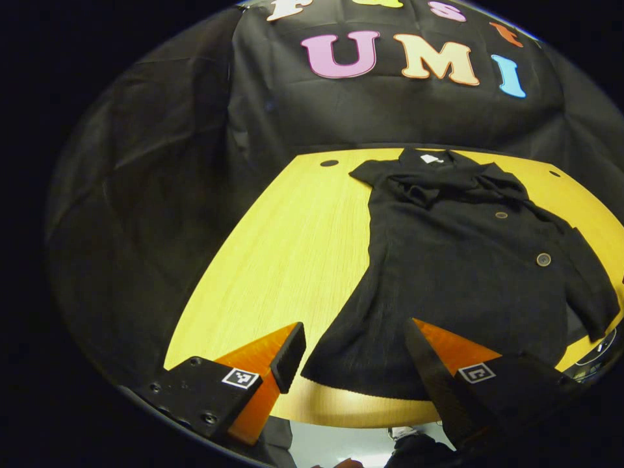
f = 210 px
For this image, determine the depth of the point at (348, 340). Tell me briefly. About 153mm.
The point at (301, 151): less than 500mm from camera? Write 1 for yes and 0 for no. 0
So how far away from us is the point at (323, 196) in this picture? Tell me briefly. 380mm.
